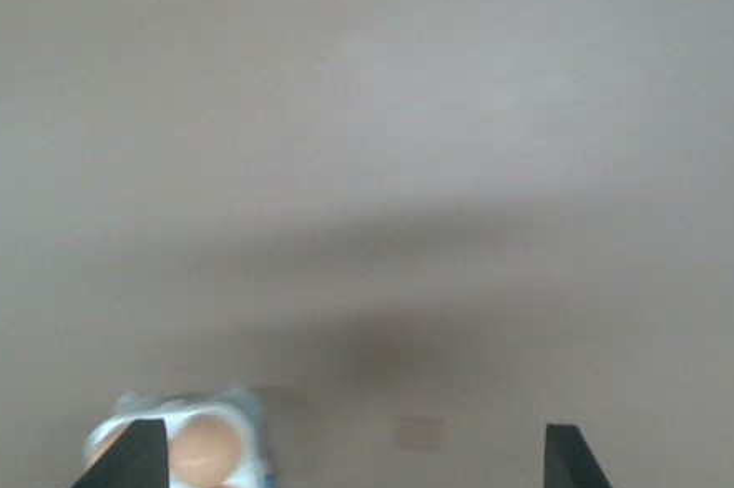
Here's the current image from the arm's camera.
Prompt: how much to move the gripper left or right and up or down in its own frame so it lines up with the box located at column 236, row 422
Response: The sideways and vertical offset from the gripper's axis to the box located at column 236, row 422 is 0.092 metres to the left and 0.102 metres down.

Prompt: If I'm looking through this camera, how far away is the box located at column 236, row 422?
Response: 0.399 metres or so.

